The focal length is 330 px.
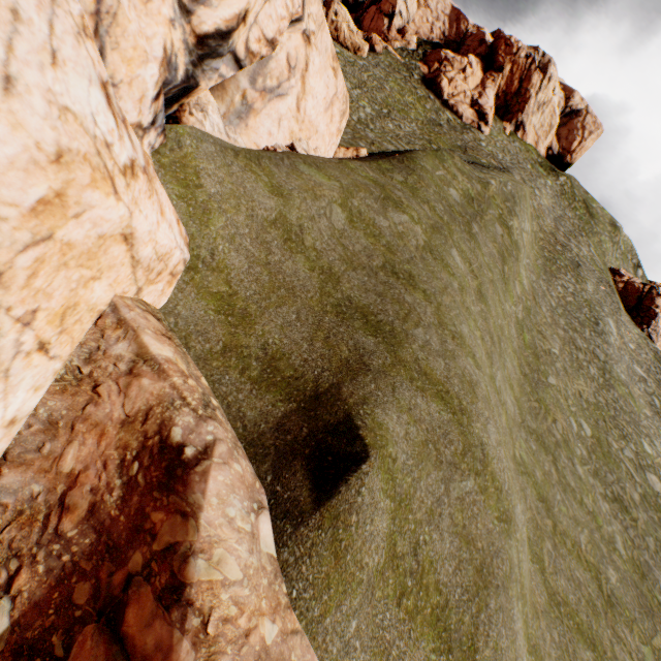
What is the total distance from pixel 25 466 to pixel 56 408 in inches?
35.5

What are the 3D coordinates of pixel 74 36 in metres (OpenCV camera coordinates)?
(-3.73, -4.29, 4.82)

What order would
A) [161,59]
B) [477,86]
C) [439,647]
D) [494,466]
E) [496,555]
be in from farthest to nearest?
1. [477,86]
2. [494,466]
3. [496,555]
4. [161,59]
5. [439,647]

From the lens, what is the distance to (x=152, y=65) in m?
7.43

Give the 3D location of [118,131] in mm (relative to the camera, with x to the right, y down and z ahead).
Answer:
(-3715, -3480, 5785)

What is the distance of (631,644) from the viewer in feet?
40.8

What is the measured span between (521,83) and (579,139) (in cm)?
1631

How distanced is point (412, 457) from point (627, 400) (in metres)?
28.4

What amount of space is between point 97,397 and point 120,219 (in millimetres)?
3100

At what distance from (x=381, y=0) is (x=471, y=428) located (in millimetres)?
69973

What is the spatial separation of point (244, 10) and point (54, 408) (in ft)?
35.4

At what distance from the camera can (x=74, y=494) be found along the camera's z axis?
5152 millimetres

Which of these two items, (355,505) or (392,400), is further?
(392,400)

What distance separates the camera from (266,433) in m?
7.42

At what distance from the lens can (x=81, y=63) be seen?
16.2 ft

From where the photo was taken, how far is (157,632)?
13.7 ft

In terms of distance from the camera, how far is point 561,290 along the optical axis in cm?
3200

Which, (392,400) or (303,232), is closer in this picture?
(392,400)

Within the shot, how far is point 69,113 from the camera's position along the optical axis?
458 centimetres

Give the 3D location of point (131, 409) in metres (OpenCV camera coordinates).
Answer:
(-3.49, 1.39, 5.81)

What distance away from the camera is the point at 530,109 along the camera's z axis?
175ft

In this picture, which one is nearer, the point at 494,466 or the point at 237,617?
the point at 237,617

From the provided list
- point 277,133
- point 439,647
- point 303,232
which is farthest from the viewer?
point 277,133
